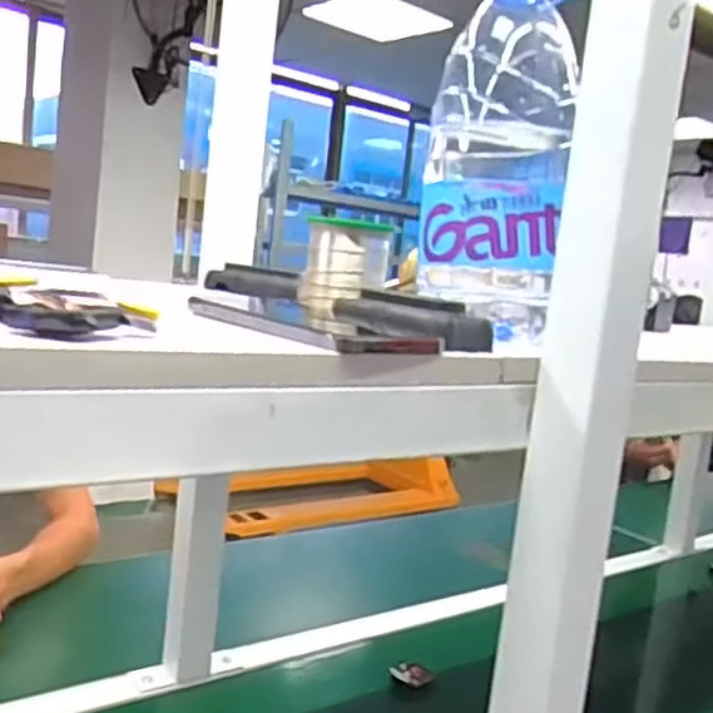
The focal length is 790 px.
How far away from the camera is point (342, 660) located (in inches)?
35.12

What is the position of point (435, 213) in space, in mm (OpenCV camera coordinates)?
(50, -90, 500)

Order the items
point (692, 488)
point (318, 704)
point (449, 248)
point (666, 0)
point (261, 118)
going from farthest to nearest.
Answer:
point (692, 488), point (318, 704), point (261, 118), point (449, 248), point (666, 0)

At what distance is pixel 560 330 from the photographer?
454mm

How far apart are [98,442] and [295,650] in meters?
0.386

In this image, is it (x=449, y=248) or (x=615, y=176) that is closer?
(x=615, y=176)

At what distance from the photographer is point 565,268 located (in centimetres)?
45.3

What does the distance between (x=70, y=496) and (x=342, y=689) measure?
0.429 metres

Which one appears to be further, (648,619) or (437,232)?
(648,619)

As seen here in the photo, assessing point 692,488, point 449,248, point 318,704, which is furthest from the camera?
point 692,488

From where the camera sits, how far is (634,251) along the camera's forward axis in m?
0.436

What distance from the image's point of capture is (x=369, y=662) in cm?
88.3

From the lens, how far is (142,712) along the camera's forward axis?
2.818 ft

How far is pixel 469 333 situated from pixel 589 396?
7.4cm

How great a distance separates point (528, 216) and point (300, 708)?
0.643m

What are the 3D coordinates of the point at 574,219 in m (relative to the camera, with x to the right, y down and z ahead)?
(0.123, -0.077, 0.449)

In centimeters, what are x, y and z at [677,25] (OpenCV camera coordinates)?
(17.1, -17.7, 42.3)

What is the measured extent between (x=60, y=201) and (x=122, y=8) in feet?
2.254

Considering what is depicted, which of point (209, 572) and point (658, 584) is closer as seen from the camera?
point (209, 572)

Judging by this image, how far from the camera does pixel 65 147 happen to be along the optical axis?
2603mm

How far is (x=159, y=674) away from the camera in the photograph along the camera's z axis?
805 mm

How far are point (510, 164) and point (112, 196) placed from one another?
2.221 meters

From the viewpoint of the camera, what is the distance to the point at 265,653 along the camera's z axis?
848 millimetres
